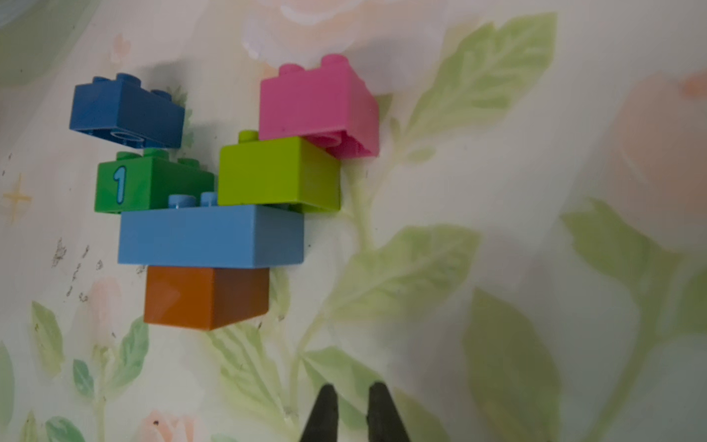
What's the range from the camera to the pink brick @ (317, 105)?
0.102 m

Which of the green brick @ (147, 186) and the flower-printed table @ (606, 24) is at the greater distance from the camera?
the green brick

Looking at this photo, would you say the point at (16, 308) is nearer to the camera than the long light blue brick @ (212, 234)?
no

How far into the scene is the lime brick @ (279, 175), counting from the camera?
0.105 m

how much behind the point at (498, 27) is the point at (113, 12)
0.076 m

Relative to the camera, is the point at (701, 361) farther off than the point at (38, 162)?
no

